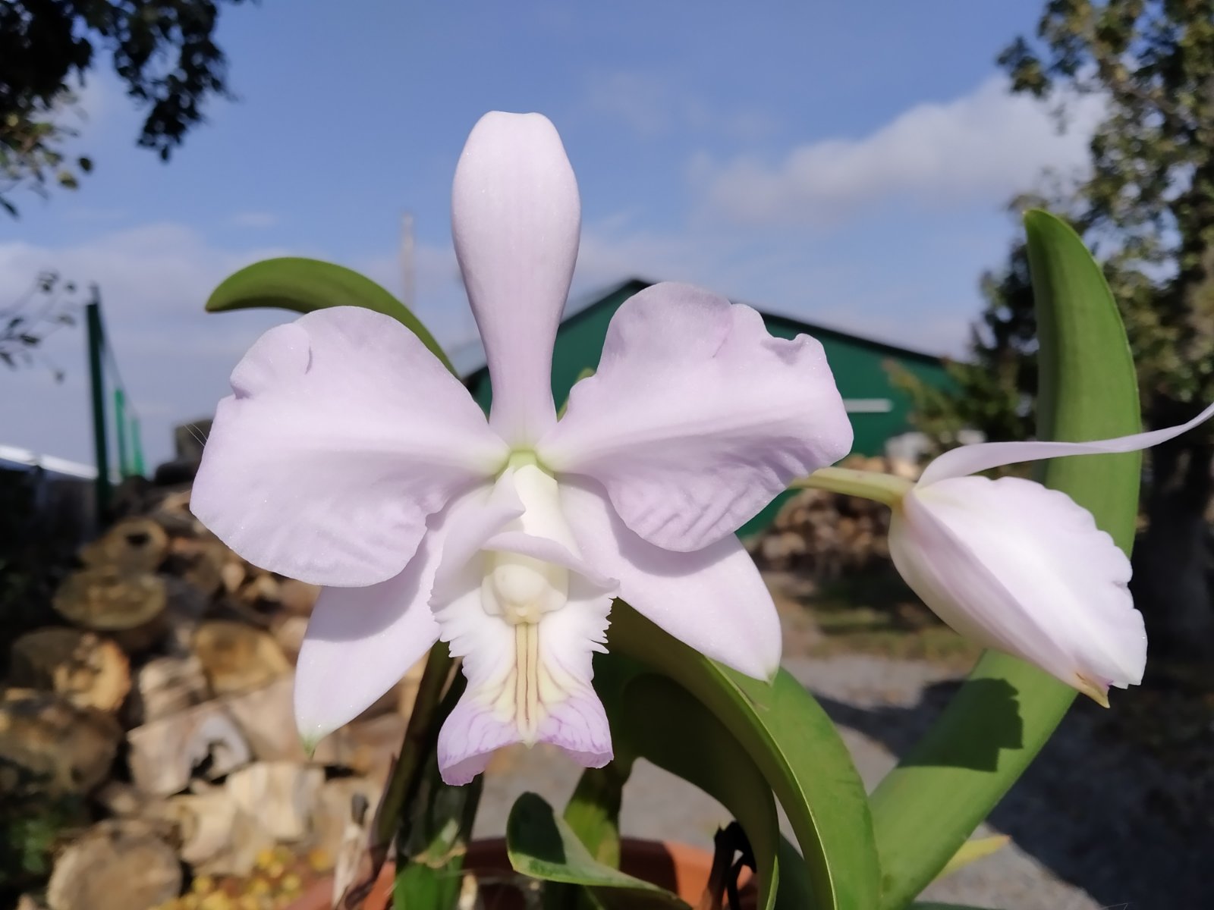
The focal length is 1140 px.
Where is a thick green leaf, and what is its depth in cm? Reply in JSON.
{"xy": [313, 293], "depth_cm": 25.8}
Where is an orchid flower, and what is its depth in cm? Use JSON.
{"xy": [516, 477], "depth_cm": 24.1}
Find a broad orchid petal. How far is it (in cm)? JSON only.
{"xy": [517, 260], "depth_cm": 23.6}
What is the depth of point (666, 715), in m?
0.283
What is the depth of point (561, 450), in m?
0.241
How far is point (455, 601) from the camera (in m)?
0.235
